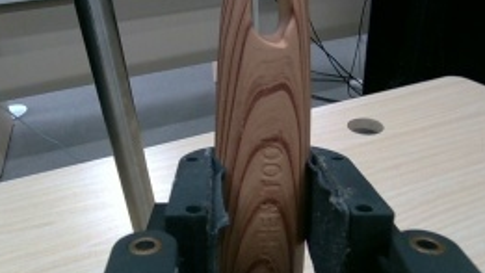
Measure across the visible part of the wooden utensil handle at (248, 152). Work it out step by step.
Physical size ≈ 2.3 cm
Endpoints: (216, 152), (307, 152)
Apparent size = 307 − 216 = 91 px
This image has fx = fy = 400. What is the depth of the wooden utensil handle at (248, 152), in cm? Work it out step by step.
Distance = focal length × physical size / apparent size = 400 × 2.3 / 91 = 10.1 cm
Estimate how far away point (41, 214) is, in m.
0.45
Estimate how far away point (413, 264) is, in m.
0.07
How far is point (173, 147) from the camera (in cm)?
55.0
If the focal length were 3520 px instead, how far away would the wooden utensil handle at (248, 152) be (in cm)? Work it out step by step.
Distance = focal length × physical size / apparent size = 3520 × 2.3 / 91 = 89.0 cm
